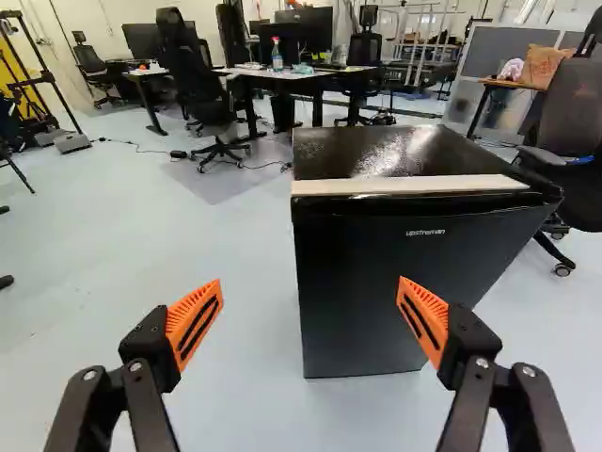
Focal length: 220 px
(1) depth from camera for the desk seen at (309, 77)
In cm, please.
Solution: 165.9 centimeters
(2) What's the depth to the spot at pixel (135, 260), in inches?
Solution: 53.0 inches
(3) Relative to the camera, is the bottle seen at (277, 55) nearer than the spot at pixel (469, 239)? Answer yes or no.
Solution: no
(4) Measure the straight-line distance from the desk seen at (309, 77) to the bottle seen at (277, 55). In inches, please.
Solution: 24.2 inches
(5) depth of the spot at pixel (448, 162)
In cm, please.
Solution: 47.1 centimeters
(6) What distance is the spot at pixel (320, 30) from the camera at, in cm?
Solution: 204.0 centimeters
